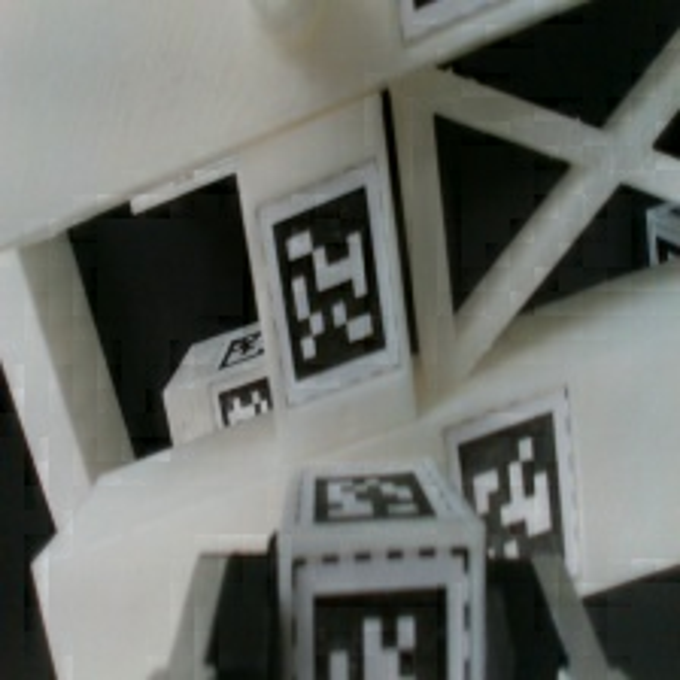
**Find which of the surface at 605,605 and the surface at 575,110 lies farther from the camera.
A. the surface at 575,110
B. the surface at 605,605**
B. the surface at 605,605

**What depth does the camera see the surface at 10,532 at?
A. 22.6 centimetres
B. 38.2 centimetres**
A. 22.6 centimetres

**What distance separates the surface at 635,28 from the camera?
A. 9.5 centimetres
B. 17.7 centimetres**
B. 17.7 centimetres

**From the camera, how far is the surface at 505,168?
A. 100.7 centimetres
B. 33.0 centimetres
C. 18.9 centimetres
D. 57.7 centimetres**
C. 18.9 centimetres

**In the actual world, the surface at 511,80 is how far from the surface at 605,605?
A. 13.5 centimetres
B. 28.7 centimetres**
A. 13.5 centimetres

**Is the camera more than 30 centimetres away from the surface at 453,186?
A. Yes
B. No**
B. No

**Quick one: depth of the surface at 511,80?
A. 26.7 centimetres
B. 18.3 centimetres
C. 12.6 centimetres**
B. 18.3 centimetres

